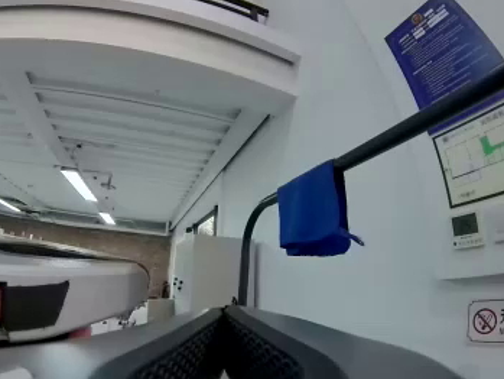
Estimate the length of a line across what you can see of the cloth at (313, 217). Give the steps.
Physical span: about 14.1 cm
Opposite edges: (302, 175), (324, 255)
Span in pixels = sqrt((324 - 302)^2 + (255 - 175)^2) = 83 px
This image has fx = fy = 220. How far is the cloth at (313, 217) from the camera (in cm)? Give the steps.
Distance = focal length * physical span / span in pixels = 220 * 14.1 / 83 = 37.4 cm
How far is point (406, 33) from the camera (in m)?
0.524
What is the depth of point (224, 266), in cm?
132.6
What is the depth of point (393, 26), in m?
0.570
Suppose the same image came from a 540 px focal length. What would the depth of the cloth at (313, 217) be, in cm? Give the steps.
Distance = focal length * physical span / span in pixels = 540 * 14.1 / 83 = 91.7 cm
